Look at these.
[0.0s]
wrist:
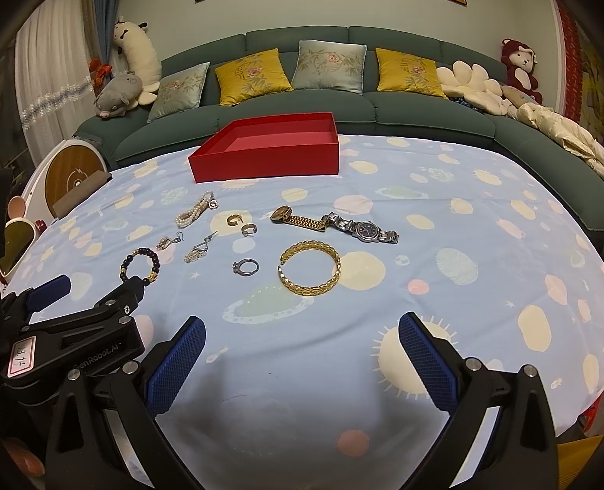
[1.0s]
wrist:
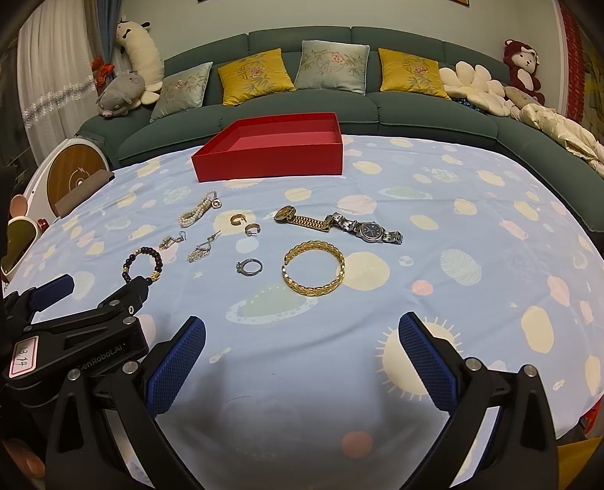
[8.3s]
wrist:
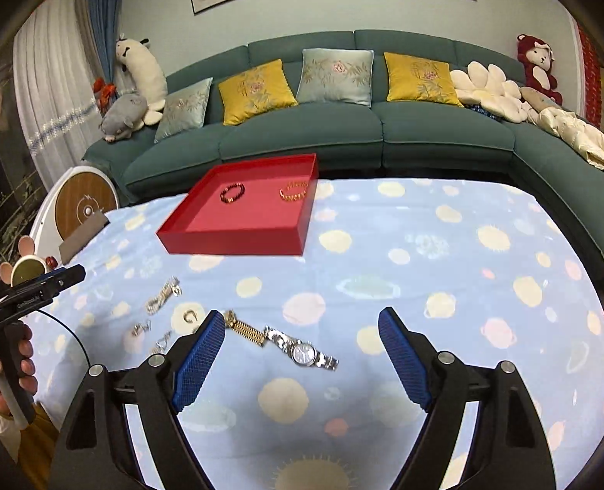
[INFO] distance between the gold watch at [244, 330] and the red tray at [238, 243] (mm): 125
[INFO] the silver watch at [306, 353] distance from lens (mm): 215
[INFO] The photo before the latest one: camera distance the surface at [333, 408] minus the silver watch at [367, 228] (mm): -116
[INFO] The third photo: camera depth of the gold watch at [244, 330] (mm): 244
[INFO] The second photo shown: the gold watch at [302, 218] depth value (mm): 265
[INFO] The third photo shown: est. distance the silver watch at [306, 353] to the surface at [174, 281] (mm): 220
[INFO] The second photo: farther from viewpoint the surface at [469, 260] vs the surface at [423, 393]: surface at [469, 260]
